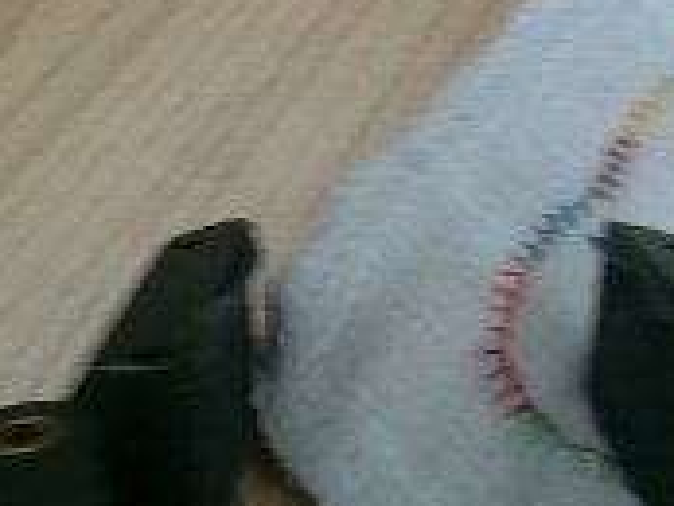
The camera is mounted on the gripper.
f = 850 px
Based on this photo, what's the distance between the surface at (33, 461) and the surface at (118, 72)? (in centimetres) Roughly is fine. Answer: 8 cm.
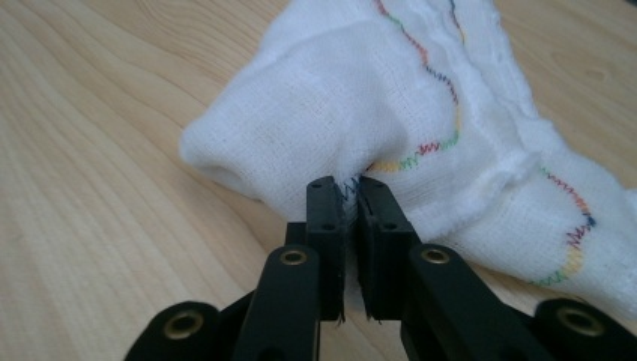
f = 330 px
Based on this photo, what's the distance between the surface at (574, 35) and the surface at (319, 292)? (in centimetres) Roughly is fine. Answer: 22 cm.
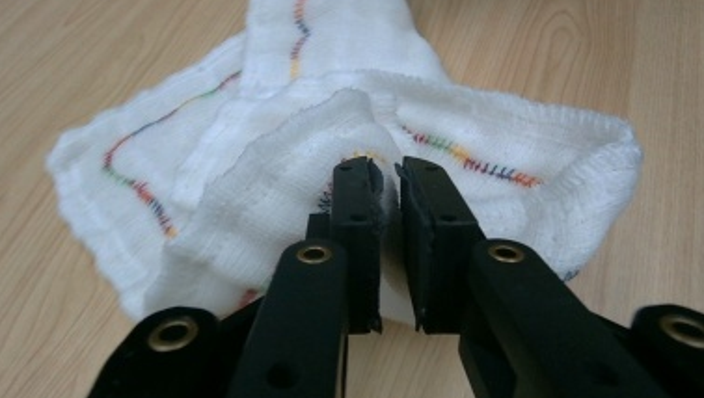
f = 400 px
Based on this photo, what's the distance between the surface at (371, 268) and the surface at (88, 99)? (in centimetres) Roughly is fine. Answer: 22 cm.
